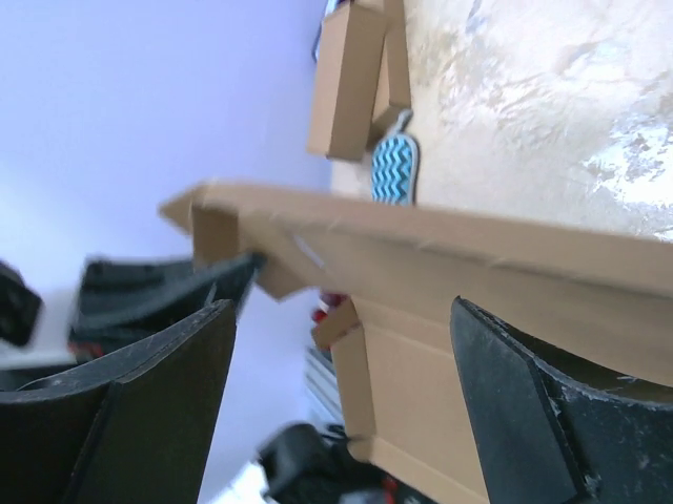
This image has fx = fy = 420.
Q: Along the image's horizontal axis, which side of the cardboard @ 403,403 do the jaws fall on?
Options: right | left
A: left
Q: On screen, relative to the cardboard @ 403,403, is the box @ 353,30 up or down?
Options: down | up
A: up
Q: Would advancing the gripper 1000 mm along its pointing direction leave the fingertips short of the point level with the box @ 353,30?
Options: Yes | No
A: No
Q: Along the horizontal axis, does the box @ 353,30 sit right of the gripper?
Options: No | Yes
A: Yes
